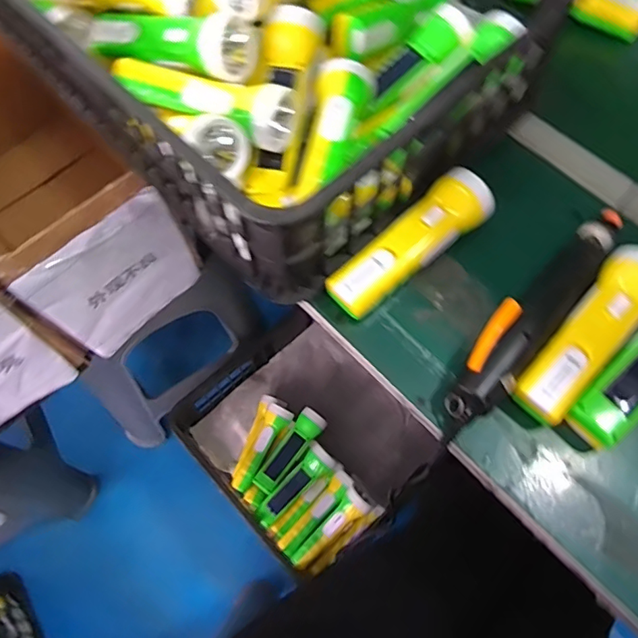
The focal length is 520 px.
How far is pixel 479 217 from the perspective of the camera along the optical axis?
481 millimetres

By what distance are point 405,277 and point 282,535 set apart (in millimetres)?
646

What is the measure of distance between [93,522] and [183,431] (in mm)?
368

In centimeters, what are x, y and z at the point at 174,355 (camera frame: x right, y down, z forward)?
(-36.2, 9.2, 129.3)

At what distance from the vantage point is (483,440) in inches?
16.82

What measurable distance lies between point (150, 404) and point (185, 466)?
205 millimetres

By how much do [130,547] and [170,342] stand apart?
0.472 meters

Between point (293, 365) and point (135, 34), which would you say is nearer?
point (135, 34)

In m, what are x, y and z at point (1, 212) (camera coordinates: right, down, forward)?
(-0.517, -0.173, 0.840)

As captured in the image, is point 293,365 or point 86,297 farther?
point 293,365

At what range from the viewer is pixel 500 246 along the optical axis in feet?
1.659

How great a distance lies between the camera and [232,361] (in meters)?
1.040

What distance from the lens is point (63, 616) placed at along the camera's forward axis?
1078 millimetres

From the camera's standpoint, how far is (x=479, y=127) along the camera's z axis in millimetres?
518

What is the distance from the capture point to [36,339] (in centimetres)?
60.8

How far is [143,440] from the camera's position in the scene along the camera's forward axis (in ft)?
3.886

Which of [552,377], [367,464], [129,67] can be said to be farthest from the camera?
[367,464]

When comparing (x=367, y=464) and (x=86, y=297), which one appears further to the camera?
(x=367, y=464)

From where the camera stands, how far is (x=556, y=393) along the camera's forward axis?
410 millimetres

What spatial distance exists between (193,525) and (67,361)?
24.58 inches

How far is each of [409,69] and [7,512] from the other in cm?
102.1

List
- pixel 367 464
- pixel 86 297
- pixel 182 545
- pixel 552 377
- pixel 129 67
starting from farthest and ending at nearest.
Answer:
pixel 182 545, pixel 367 464, pixel 86 297, pixel 129 67, pixel 552 377

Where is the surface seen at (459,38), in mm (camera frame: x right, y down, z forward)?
(134, -268, 493)
